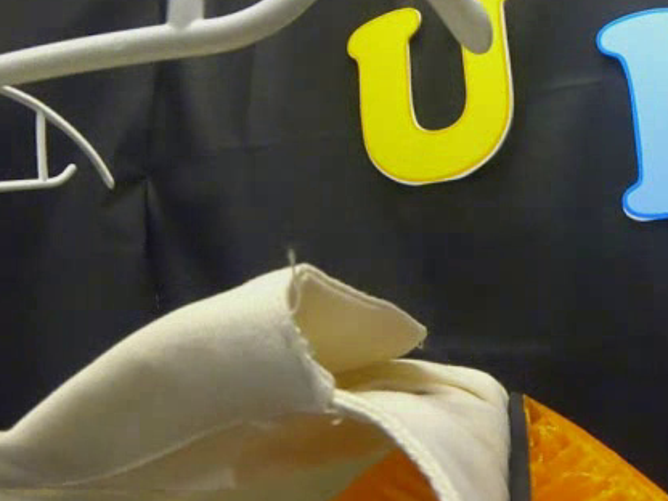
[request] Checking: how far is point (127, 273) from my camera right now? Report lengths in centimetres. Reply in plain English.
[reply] From where the picture was taken, point (127, 273) is about 90.7 centimetres away.
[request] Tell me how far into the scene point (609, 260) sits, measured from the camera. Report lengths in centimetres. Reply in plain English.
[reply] The range from the camera to point (609, 260) is 51.6 centimetres.
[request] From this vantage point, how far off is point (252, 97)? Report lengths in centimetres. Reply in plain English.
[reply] The distance between the lens and point (252, 97) is 87.1 centimetres.
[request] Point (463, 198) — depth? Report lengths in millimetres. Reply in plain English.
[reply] From the lens, point (463, 198) is about 627 millimetres away.
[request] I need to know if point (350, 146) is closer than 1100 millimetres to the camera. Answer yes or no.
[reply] Yes.
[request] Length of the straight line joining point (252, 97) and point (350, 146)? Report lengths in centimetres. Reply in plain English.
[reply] A string stretched from point (252, 97) to point (350, 146) would measure 25.5 centimetres.
